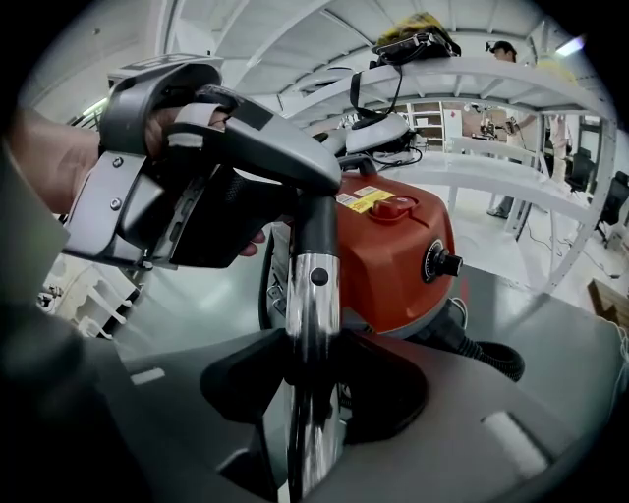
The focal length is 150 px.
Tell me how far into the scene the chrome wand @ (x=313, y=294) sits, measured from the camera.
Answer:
about 9.0cm
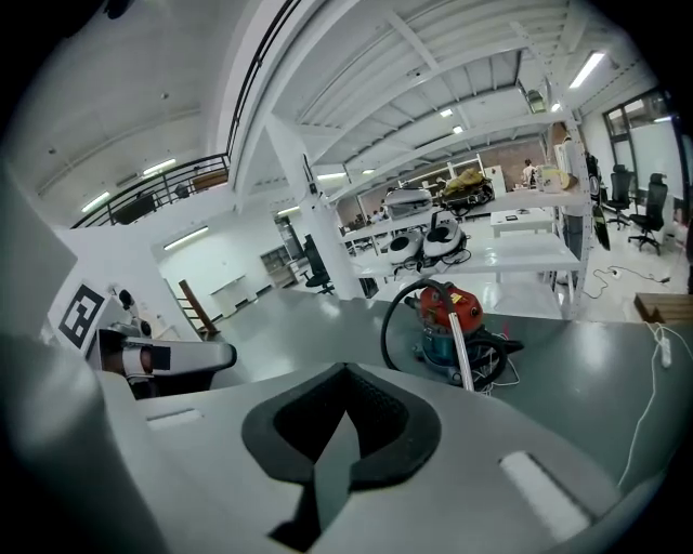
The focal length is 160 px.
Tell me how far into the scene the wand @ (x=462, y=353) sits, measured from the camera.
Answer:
about 47.3cm
